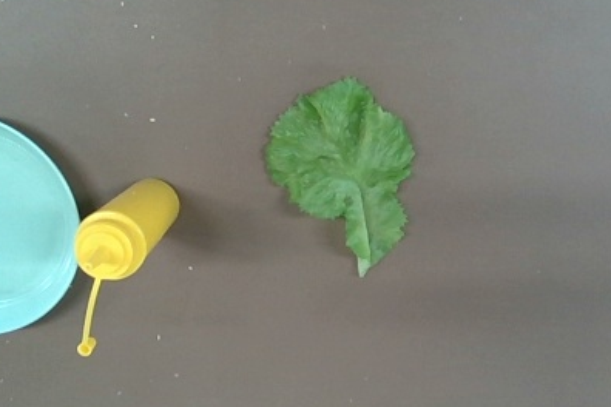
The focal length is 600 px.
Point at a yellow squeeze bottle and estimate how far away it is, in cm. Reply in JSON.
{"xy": [118, 238], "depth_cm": 38.0}
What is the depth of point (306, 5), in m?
0.488
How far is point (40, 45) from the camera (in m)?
0.492
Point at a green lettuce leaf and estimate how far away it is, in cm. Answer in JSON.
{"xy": [340, 153], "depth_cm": 51.1}
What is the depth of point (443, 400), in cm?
58.3
